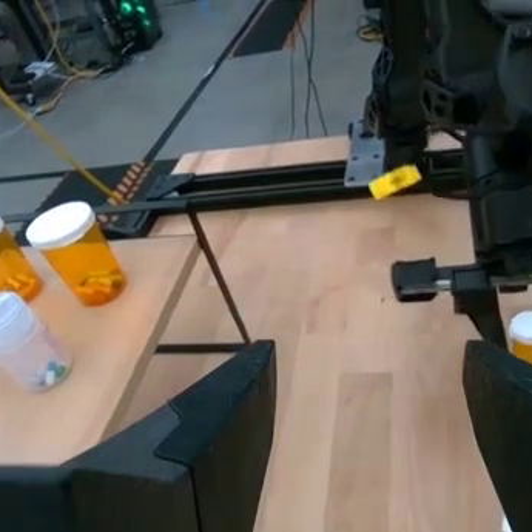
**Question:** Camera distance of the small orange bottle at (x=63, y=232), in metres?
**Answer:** Approximately 0.331 m.

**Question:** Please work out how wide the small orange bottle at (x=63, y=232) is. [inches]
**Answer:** It's about 1.5 in across.

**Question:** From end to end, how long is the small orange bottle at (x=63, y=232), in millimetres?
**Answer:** It measures roughly 74 mm.

